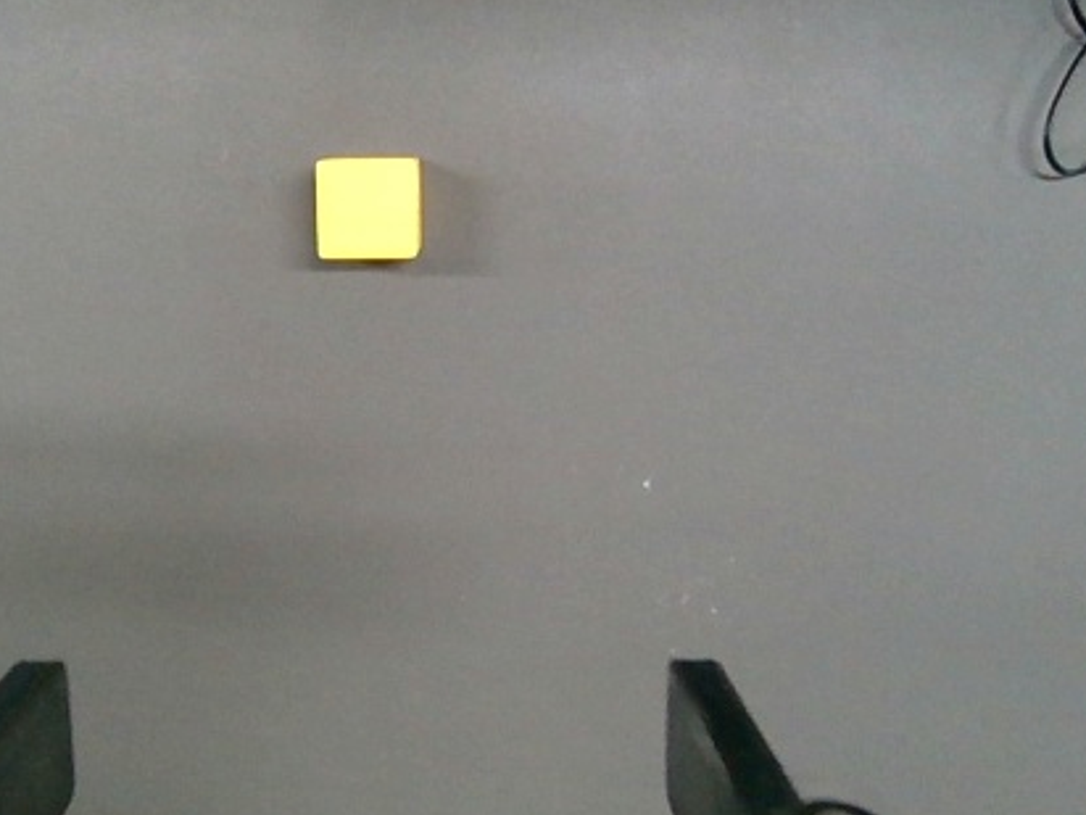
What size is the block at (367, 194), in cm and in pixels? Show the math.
Physical size ≈ 5.1 cm
Opposite edges: (367, 156), (367, 259)
Apparent size = 259 − 156 = 103 px
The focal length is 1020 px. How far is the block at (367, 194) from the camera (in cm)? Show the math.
Depth = focal length × physical size / apparent size = 1020 × 5.1 / 103 = 50.5 cm
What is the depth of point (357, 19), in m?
0.54
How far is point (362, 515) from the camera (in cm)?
58.9
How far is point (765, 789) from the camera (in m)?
0.11
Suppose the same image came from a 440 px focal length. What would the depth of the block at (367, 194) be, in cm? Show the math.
Depth = focal length × physical size / apparent size = 440 × 5.1 / 103 = 21.8 cm
